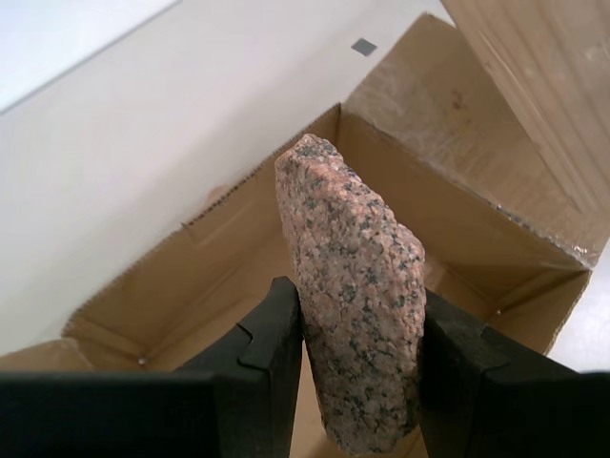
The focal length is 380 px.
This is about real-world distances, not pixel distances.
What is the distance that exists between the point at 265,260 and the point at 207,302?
0.194ft

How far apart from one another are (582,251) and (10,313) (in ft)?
1.38

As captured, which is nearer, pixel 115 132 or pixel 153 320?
pixel 153 320

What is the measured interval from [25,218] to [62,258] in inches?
2.36

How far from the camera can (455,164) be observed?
0.800 ft

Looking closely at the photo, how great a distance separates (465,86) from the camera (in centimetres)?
23.5

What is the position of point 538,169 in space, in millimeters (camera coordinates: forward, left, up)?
(227, -137, 39)

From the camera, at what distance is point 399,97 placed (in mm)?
250

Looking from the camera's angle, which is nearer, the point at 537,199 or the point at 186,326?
the point at 537,199

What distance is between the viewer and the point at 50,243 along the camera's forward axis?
330 mm

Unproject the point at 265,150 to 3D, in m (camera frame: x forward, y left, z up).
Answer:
(0.383, 0.049, 0.086)

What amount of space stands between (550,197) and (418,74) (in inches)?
4.43

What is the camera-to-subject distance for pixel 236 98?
412 millimetres

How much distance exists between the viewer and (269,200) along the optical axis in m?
0.29

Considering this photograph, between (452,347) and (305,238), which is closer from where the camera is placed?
(452,347)

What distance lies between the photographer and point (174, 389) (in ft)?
0.11

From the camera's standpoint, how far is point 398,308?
0.07 meters

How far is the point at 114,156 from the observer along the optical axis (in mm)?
372

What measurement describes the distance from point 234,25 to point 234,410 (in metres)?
0.52

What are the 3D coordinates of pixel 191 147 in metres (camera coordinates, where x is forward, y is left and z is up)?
(0.381, 0.126, 0.089)

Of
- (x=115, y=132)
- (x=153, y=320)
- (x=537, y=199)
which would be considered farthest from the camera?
(x=115, y=132)

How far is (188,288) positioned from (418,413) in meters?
0.23

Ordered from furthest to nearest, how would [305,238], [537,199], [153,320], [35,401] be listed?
[153,320] → [537,199] → [305,238] → [35,401]
